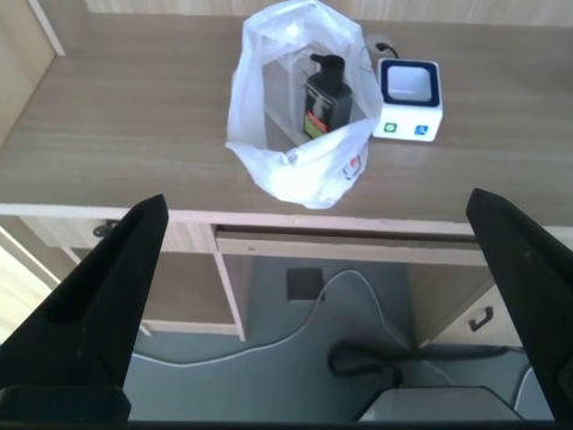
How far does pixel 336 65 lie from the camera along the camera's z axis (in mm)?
493

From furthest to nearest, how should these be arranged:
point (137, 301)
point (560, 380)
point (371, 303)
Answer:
point (371, 303)
point (137, 301)
point (560, 380)

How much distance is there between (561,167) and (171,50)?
0.663m

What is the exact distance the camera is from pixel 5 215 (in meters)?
0.582

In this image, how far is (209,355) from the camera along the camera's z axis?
1094 mm

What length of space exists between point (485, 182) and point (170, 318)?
0.829 meters

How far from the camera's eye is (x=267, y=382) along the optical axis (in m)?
1.057

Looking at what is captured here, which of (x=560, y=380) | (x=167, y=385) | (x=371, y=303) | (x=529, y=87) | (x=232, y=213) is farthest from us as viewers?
(x=371, y=303)

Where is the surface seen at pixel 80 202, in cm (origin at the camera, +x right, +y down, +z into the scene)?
(-27.5, -1.6, 52.2)

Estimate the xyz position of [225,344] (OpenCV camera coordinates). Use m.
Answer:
(-0.175, 0.369, 1.111)

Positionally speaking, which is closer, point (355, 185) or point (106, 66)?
point (355, 185)

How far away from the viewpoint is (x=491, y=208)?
0.381 ft

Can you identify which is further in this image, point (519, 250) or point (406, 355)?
point (406, 355)

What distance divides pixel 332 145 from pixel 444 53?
429mm

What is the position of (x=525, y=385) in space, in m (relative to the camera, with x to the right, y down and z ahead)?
(0.655, 0.467, 1.087)

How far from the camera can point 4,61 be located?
1.888ft

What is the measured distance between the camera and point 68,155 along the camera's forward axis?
568 millimetres

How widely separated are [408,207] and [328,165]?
0.475ft

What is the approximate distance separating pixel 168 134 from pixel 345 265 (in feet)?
2.640

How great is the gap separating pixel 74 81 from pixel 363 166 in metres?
0.503

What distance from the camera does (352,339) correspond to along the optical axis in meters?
1.122

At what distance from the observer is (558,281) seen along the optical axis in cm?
8.9
